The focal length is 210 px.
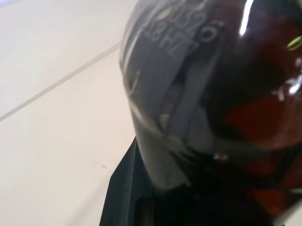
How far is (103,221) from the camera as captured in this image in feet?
0.20

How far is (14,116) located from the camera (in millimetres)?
251

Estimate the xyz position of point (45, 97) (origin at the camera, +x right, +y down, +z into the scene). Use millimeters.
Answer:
(-132, -19, 268)

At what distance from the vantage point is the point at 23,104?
264 mm

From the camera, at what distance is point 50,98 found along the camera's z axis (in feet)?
0.87

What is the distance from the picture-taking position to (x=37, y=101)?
26.5cm

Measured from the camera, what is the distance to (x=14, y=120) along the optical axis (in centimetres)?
24.7

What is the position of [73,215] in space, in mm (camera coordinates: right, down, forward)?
(-61, 82, 170)

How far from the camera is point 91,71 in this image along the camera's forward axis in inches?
11.69

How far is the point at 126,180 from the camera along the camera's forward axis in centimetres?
6.8

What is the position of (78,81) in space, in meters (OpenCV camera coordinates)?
(-0.096, -0.042, 0.284)

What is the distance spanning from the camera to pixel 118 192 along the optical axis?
67mm
